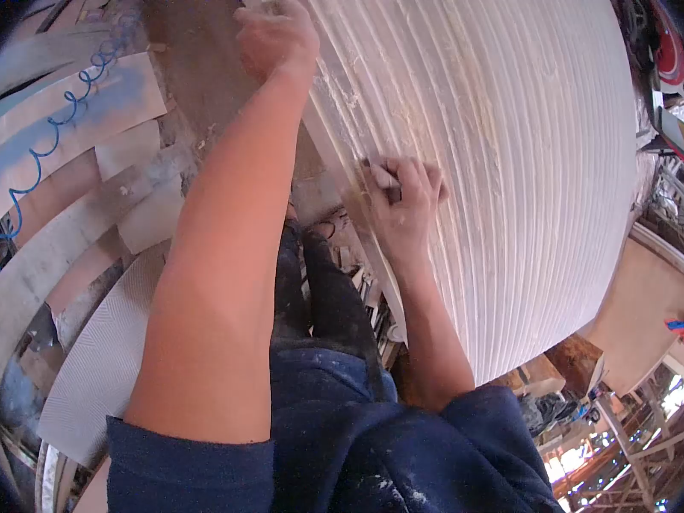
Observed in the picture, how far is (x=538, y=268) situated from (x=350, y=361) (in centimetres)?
43.9

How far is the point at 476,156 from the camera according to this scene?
311mm

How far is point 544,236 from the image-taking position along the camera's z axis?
0.392 meters

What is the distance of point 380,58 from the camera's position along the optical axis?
0.781 ft

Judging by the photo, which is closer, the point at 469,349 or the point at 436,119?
the point at 436,119

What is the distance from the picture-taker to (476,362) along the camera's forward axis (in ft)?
2.008

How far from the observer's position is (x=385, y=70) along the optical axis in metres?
0.247

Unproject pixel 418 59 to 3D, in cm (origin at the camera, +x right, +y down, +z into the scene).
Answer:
(9.0, -23.6, 23.9)

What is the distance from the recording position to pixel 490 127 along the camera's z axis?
0.287 metres

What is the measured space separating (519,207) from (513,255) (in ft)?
0.325

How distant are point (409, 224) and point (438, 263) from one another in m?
0.161

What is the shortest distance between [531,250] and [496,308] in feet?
0.491

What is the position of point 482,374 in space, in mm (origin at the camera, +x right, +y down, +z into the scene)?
(432, 365, 668)

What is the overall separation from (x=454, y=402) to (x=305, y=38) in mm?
455

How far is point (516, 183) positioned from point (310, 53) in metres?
0.342

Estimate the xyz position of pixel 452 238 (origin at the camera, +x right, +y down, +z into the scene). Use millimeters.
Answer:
(170, -28, 382)

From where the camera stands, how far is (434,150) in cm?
30.5

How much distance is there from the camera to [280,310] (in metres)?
0.554

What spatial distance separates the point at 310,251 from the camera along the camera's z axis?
1.026m
